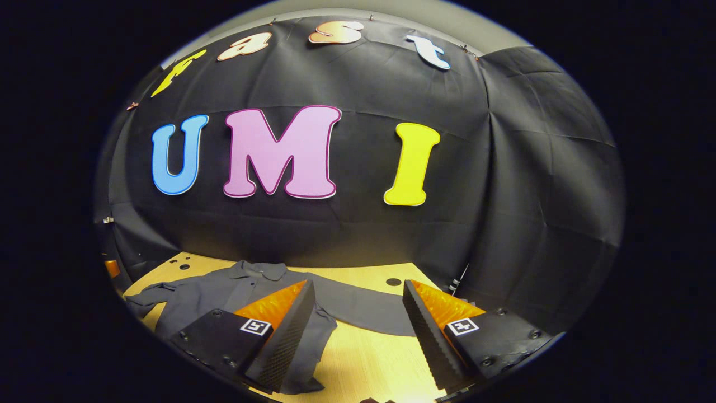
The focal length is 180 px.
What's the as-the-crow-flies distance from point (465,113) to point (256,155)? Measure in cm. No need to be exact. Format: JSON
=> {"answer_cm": 81}
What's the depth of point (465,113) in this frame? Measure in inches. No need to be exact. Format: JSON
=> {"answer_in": 22}
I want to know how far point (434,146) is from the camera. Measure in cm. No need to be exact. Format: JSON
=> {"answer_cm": 57}
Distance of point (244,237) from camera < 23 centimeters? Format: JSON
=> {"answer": false}
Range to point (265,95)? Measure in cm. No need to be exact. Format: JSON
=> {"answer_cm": 39}
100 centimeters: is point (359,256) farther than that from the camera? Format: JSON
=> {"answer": false}
